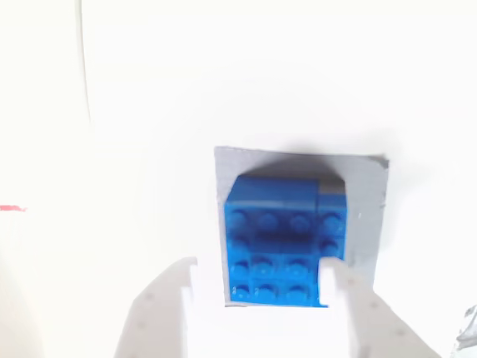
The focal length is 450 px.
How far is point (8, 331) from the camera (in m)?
0.207
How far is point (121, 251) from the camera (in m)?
0.171
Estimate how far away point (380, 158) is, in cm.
14.1
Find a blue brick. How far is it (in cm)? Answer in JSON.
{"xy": [285, 224], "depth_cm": 13.0}
